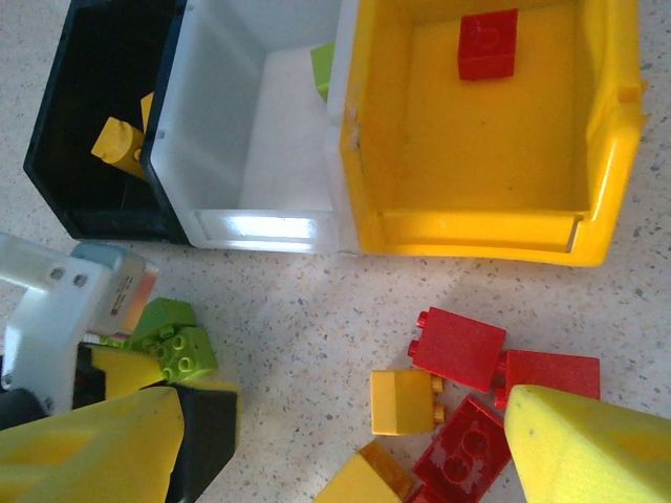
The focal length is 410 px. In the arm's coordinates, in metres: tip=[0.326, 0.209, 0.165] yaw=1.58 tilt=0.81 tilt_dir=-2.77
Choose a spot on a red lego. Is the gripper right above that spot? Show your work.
Red lego: at (457, 348)
Going straight down, the gripper lands at: (433, 389)
Error right in the picture ≈ 0.016 m
Error up in the picture ≈ 0.020 m
Picture right, in the arm's axes = (cos(yaw), sin(yaw)) = (cos(1.58), sin(1.58)) = (-0.009, 1.000)
Picture up, in the arm's axes = (-sin(yaw), cos(yaw)) = (-1.000, -0.009)
Move = error right × picture right + error up × picture up = 0.016 × (-0.009, 1.000) + 0.020 × (-1.000, -0.009) = (-0.020, 0.016) m
Goal = tip + move = (0.326, 0.209) + (-0.020, 0.016) = (0.306, 0.225) m
Distance to move = √((-0.020)² + 0.016²) = 0.026 m
Lined up (within 0.02 m)? 0.026 ≥ 0.02, so no
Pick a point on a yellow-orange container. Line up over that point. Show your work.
Yellow-orange container: at (504, 168)
Going straight down, the gripper lands at: (433, 389)
Error right in the picture ≈ 0.050 m
Error up in the picture ≈ 0.125 m
Picture right, in the arm's axes = (cos(yaw), sin(yaw)) = (cos(1.58), sin(1.58)) = (-0.009, 1.000)
Picture up, in the arm's axes = (-sin(yaw), cos(yaw)) = (-1.000, -0.009)
Move = error right × picture right + error up × picture up = 0.050 × (-0.009, 1.000) + 0.125 × (-1.000, -0.009) = (-0.125, 0.049) m
Goal = tip + move = (0.326, 0.209) + (-0.125, 0.049) = (0.201, 0.258) m
Distance to move = √((-0.125)² + 0.049²) = 0.134 m
Already lined up (within 0.02 m)? 0.134 ≥ 0.02, so no
